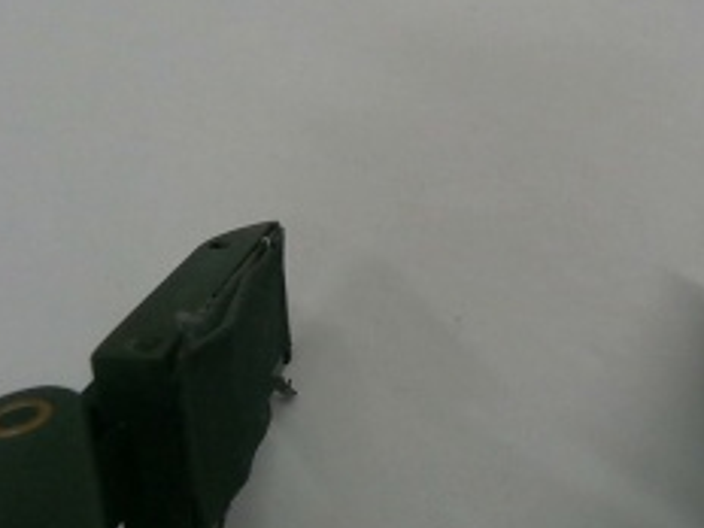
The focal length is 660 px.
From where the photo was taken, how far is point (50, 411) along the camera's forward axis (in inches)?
2.70

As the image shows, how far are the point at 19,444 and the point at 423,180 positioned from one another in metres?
0.077

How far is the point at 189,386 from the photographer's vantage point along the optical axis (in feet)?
0.226

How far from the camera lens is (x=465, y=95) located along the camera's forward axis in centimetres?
12.9

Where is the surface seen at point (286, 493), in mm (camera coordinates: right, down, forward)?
(-9, 33, 100)

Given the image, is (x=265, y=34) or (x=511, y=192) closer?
(x=511, y=192)

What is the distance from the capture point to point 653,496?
0.301 ft

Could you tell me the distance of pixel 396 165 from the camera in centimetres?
12.3

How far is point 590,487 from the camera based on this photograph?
0.094 meters

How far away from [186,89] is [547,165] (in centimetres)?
7.4

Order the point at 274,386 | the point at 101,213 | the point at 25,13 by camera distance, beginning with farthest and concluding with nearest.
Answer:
the point at 25,13, the point at 101,213, the point at 274,386

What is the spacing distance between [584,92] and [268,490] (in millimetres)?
92

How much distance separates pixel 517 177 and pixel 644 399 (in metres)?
0.045

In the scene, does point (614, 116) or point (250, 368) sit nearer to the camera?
point (250, 368)

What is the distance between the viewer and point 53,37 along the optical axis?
0.491 feet

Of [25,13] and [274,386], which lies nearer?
[274,386]

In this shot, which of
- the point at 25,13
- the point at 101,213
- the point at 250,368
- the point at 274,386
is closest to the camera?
the point at 250,368

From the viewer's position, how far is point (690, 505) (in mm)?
91

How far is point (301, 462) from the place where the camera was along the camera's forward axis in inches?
3.99

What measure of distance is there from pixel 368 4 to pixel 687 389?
10.2cm

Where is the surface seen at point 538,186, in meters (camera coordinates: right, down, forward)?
(0.034, -0.014, 0.117)

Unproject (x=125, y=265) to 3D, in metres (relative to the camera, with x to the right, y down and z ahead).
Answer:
(-0.038, 0.000, 0.121)

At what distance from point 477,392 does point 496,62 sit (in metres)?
0.069
